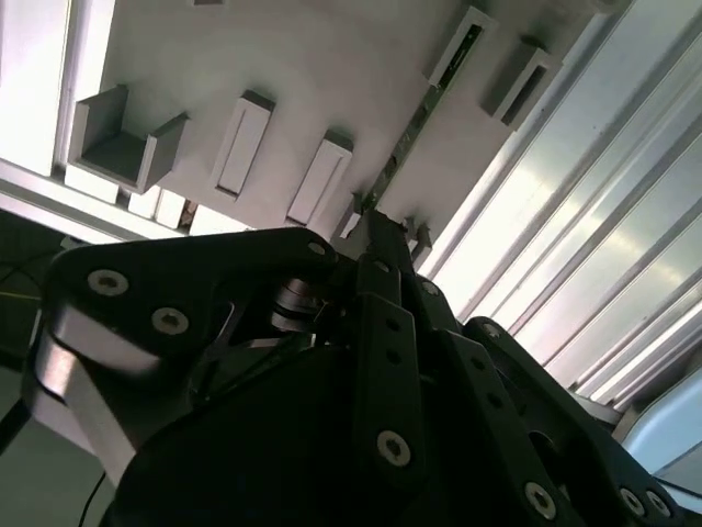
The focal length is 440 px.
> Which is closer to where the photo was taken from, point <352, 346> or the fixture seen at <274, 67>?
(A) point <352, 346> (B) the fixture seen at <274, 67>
(A) point <352, 346>
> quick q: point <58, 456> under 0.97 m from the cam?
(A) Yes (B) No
(B) No
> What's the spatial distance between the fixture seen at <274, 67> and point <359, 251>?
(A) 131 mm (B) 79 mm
(A) 131 mm
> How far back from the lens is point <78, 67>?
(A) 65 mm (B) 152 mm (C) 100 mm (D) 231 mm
(D) 231 mm
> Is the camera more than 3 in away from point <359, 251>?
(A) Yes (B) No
(A) Yes
